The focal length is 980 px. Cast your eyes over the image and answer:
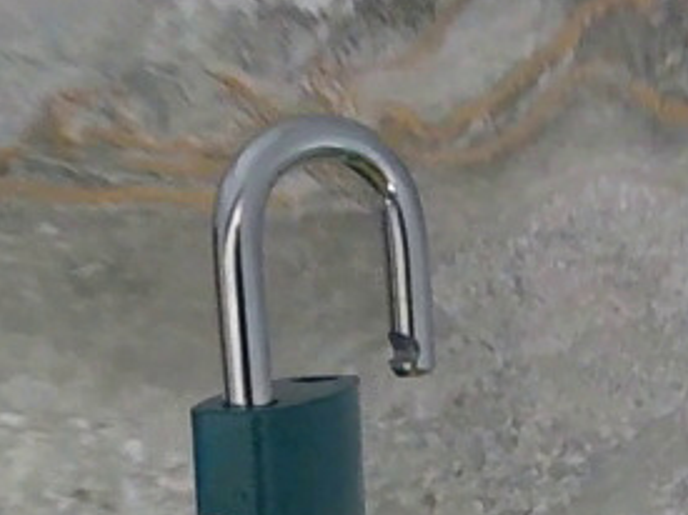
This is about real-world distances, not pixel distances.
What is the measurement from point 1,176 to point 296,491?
78 millimetres

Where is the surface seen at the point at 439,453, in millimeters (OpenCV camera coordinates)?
(13, 27, 131)

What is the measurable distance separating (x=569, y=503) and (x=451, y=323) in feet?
0.09

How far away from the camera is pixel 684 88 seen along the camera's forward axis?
0.435ft

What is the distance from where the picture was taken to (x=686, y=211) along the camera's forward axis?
0.431 ft

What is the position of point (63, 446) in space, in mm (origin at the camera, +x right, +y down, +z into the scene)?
(-40, 27, 135)

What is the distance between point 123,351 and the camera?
13.5cm

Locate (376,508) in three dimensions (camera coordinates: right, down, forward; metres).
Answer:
(0.004, 0.034, 0.132)

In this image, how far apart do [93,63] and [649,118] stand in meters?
0.07

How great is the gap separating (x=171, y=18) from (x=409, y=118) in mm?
36

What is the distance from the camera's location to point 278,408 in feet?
0.27

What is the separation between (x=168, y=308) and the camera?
13.5 cm

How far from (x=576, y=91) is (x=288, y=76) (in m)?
0.04

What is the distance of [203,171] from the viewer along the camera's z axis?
0.446ft

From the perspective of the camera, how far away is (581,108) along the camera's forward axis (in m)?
0.13

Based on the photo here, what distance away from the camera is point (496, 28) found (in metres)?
0.14

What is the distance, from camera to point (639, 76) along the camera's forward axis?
0.13 metres
